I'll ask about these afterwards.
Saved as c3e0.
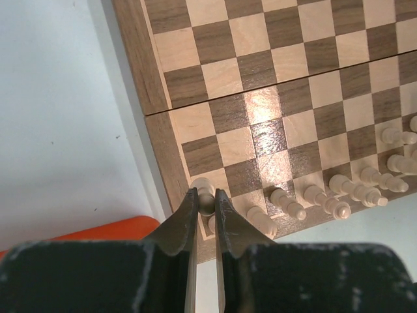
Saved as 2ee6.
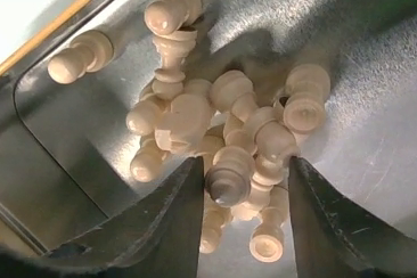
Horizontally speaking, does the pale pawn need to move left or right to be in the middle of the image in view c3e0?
Left
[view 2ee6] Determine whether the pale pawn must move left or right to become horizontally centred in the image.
Right
